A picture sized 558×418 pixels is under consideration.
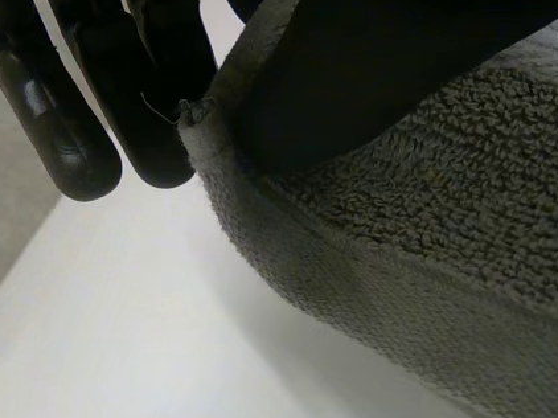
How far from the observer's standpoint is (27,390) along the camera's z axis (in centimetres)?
37.2

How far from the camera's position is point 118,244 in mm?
395

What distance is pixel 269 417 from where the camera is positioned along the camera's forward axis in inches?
8.18

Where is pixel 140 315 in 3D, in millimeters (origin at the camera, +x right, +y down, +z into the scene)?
(-86, 66, 316)

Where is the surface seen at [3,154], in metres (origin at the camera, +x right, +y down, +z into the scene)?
(-0.295, -0.059, 0.526)

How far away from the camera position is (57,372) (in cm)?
35.3

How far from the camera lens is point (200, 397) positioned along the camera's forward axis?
0.240 meters

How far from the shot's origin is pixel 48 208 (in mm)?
565

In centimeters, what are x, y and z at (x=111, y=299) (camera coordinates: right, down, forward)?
(-11.7, 6.3, 35.3)

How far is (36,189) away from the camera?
1.820 ft

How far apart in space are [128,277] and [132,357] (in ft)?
0.235

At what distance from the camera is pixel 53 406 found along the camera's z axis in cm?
33.2

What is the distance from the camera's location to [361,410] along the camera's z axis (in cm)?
18.2

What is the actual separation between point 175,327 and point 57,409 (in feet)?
0.378

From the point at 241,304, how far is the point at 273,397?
2.16 inches
